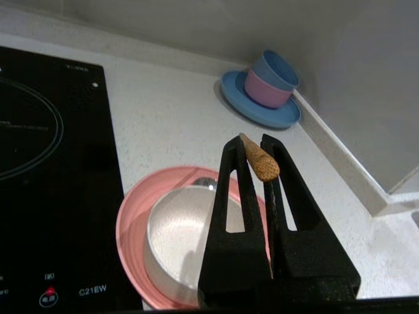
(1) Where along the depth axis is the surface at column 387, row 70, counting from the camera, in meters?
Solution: 0.481 meters
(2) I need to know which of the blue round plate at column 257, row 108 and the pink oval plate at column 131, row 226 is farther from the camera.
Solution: the blue round plate
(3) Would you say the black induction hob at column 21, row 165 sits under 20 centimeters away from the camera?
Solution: nope
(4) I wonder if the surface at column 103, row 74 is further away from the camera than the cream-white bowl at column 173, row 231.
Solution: yep
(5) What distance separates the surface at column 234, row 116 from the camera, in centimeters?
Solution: 55.9 centimeters
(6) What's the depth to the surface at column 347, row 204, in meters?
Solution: 0.484 meters
